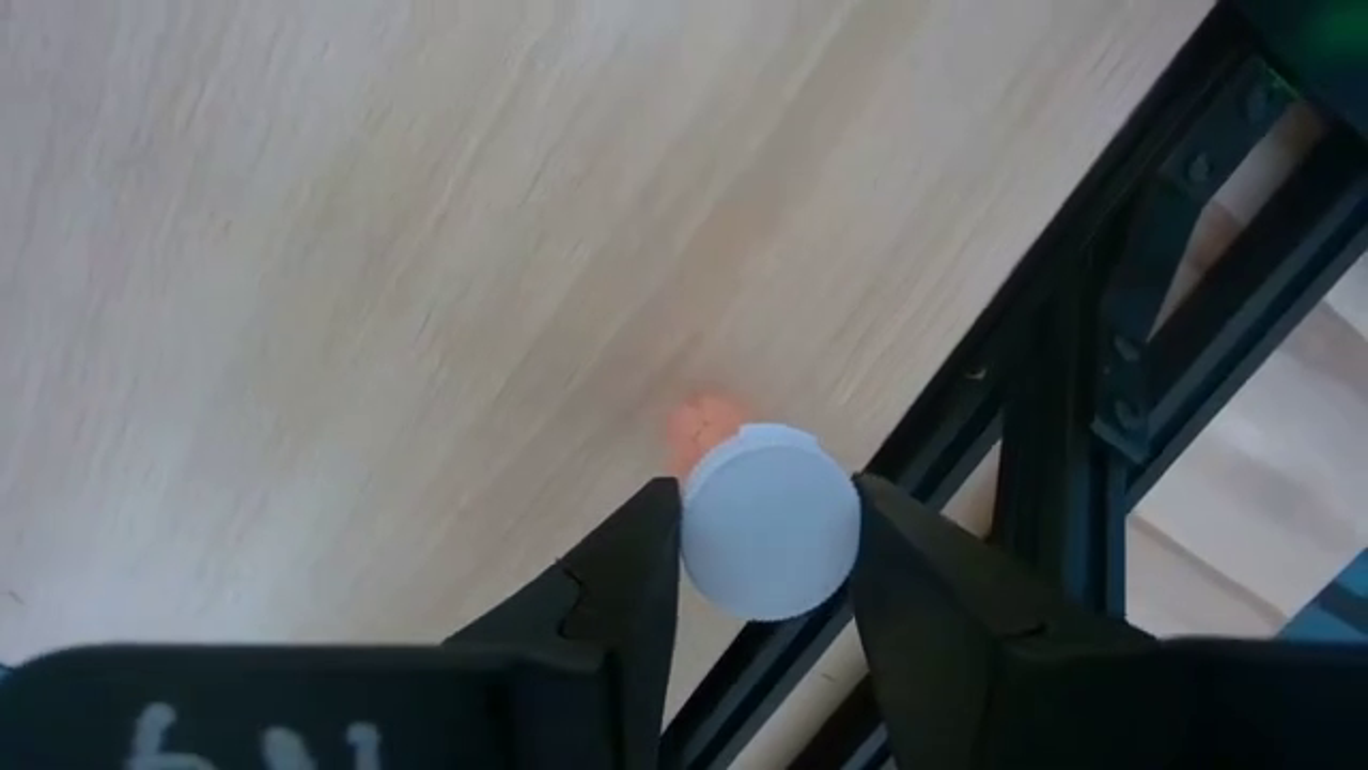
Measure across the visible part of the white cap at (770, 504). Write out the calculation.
Actual size ≈ 2.8 cm
Edges: (770, 424), (770, 619)
Size in the image = 619 − 424 = 195 px
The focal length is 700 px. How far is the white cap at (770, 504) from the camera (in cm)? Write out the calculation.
Distance = focal length × actual size ÷ size in the image = 700 × 2.8 ÷ 195 = 10.1 cm
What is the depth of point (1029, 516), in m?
0.151
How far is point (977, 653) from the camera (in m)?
0.065
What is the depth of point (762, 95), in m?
0.140
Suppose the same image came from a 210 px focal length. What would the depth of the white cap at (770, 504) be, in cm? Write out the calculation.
Distance = focal length × actual size ÷ size in the image = 210 × 2.8 ÷ 195 = 3.0 cm
